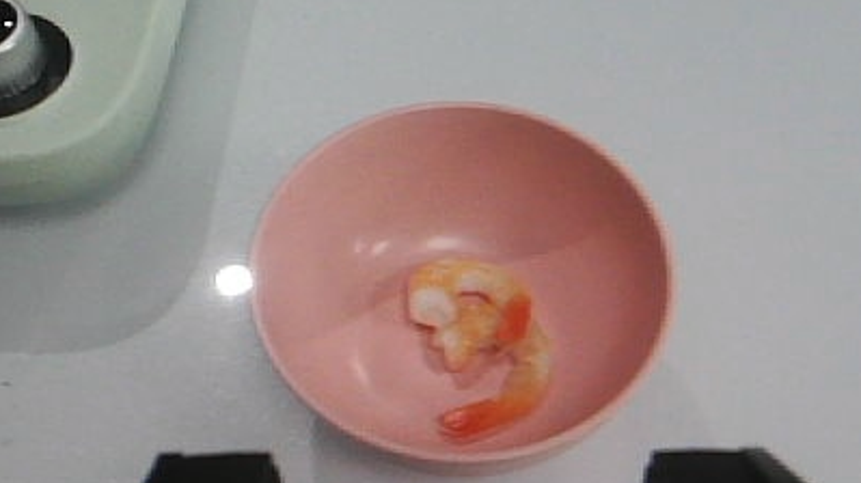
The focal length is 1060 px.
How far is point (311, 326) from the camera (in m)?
0.357
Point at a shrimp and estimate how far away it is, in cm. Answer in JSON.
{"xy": [527, 378], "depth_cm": 35.7}
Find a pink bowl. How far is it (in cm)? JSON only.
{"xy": [417, 184], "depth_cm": 38.1}
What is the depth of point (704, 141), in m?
0.439
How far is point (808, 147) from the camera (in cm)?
43.8
